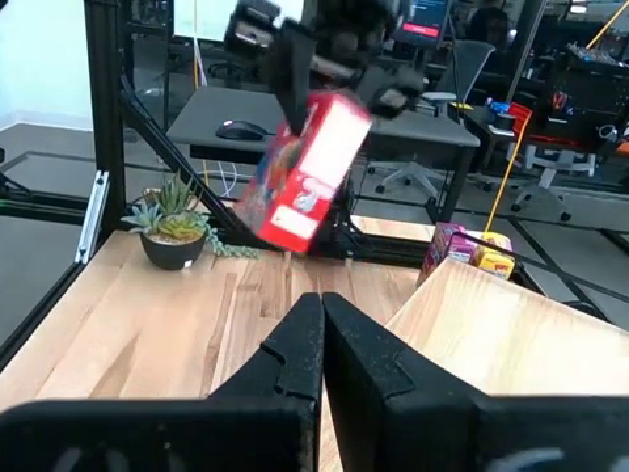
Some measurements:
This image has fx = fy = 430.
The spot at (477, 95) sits 3.655 m from the camera.
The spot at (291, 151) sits 0.346 m from the camera.
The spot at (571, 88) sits 2.204 m from the camera.
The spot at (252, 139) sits 1.080 m from the camera.
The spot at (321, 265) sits 0.738 m from the camera.
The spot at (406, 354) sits 0.073 m from the camera.
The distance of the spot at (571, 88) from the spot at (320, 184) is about 2.370 m.
